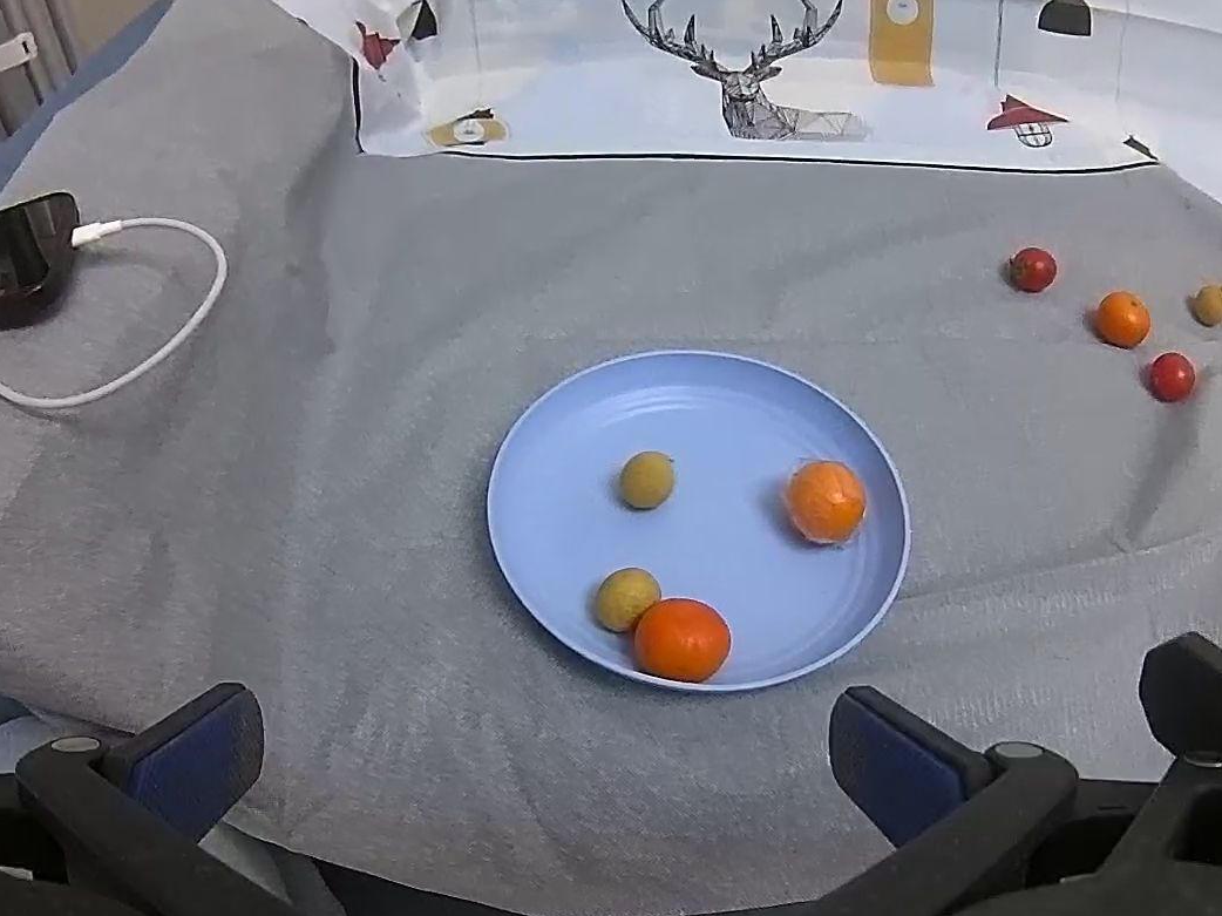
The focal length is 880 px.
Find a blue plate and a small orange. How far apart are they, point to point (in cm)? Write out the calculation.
Blue plate: pixel (737, 421), depth ≈ 43.9 cm
Small orange: pixel (684, 643), depth ≈ 34.0 cm
Gap in the image plane ≈ 10.4 cm
Depth gap = 43.9 - 34.0 = 9.9 cm
Distance = √(gap in the image plane² + depth gap²) = √(10.4² + 9.9²) = 14.4 cm
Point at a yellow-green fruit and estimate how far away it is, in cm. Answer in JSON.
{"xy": [619, 601], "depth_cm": 36.4}
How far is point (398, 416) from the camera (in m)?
0.46
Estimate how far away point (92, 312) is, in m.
0.32
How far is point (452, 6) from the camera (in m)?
0.67
